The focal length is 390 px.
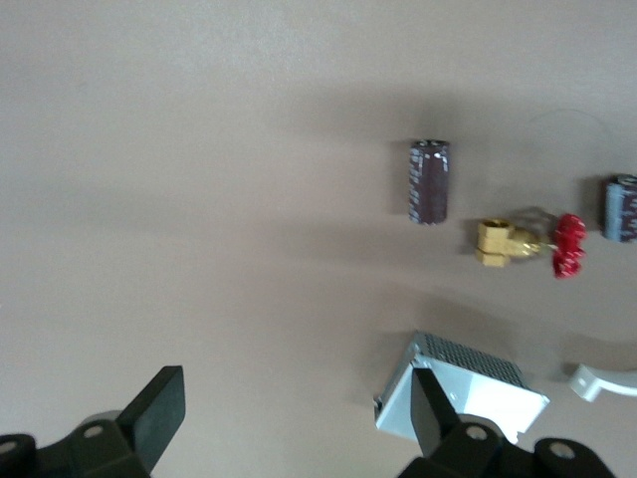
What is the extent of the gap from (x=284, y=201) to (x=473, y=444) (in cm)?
26.0

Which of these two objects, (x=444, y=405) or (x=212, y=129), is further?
(x=212, y=129)

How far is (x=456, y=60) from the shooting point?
28.1 cm

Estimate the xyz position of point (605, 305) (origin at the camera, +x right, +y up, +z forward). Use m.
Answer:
(0.259, -0.056, 0.348)

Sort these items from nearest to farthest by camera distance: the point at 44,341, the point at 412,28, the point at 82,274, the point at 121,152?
the point at 412,28 → the point at 121,152 → the point at 82,274 → the point at 44,341

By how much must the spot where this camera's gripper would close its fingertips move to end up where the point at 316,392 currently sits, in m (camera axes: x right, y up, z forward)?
(0.004, -0.098, 0.249)

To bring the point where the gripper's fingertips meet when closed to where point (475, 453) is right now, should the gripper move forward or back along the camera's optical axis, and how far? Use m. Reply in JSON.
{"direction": "back", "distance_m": 0.068}

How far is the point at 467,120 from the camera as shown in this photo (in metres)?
0.296

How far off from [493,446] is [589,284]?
1.021ft

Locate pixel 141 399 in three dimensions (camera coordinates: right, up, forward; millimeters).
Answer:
(-58, -50, 123)

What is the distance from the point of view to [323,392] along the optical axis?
41.3 centimetres

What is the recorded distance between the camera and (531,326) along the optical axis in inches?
14.26

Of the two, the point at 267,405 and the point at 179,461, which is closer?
the point at 267,405

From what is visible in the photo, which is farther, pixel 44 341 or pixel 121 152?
pixel 44 341

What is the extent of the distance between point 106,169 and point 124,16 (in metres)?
0.123

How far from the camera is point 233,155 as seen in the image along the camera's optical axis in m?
0.321

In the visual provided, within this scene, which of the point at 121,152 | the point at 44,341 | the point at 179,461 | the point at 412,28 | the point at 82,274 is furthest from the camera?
the point at 179,461

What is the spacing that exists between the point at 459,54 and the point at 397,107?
56mm

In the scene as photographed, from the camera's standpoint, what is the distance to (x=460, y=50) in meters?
0.278

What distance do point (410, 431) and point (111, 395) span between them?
1.092 feet

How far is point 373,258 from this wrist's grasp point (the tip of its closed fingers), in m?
0.198

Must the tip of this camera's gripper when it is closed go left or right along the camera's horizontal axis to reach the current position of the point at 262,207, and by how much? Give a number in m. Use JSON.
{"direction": "left", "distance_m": 0.041}

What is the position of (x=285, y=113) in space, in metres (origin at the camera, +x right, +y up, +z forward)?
(-0.029, 0.103, 0.304)

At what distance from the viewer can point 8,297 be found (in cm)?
39.5

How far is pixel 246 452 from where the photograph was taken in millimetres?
458

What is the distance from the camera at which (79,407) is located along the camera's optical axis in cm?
44.9

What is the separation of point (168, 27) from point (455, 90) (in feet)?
0.722
